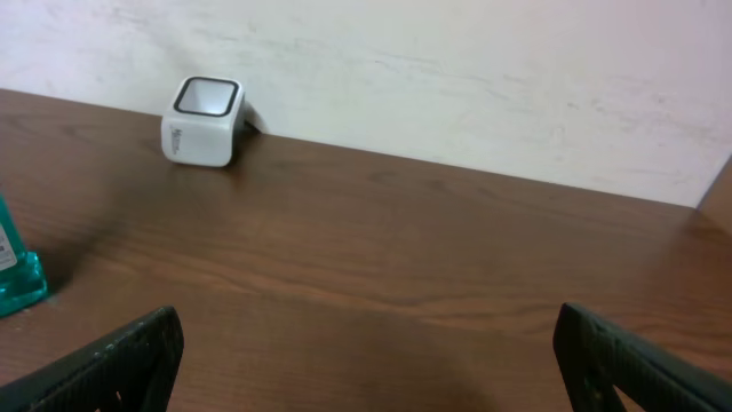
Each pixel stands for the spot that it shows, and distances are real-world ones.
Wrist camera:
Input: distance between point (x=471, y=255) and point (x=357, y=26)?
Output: 351mm
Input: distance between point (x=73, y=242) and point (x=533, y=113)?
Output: 600mm
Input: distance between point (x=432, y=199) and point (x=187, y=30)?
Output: 433mm
